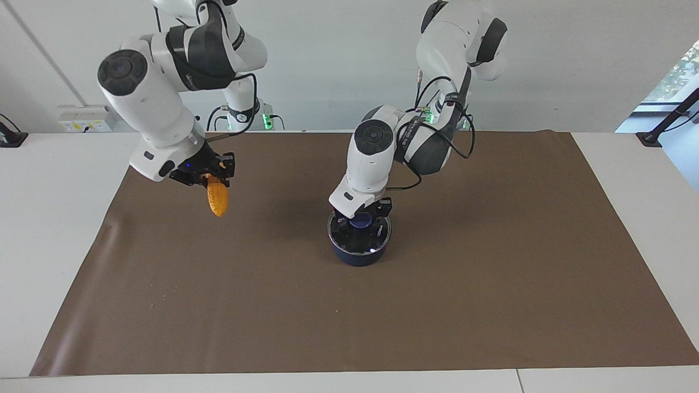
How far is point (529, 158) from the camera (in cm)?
118.2
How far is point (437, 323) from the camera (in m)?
0.848
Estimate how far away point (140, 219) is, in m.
1.009
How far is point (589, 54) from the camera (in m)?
1.729
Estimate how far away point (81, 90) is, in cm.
175.7
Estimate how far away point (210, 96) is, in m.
1.849
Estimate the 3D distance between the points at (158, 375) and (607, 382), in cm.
104.1
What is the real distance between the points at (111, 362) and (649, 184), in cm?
166.7
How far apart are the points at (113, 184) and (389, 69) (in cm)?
134.0
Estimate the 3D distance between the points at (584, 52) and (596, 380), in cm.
162.4
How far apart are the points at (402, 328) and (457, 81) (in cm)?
59.3
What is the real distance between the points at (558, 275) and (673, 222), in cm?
46.9
